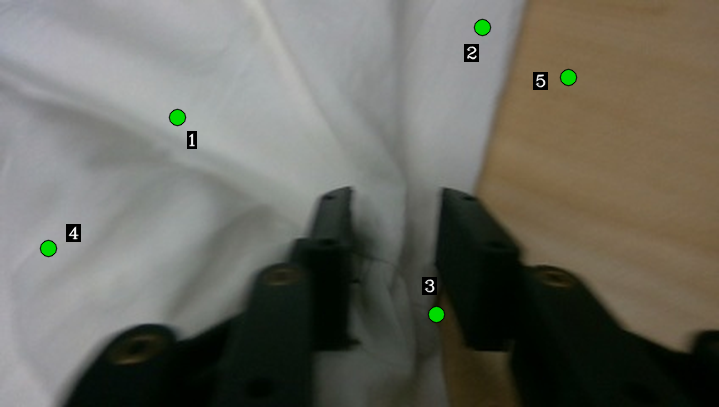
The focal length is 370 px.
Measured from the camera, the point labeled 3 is 0.124 m away.
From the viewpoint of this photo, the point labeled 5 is 0.152 m away.
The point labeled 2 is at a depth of 0.175 m.
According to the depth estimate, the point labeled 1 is 0.185 m from the camera.
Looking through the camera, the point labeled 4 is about 0.162 m away.
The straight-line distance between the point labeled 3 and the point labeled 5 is 0.112 m.
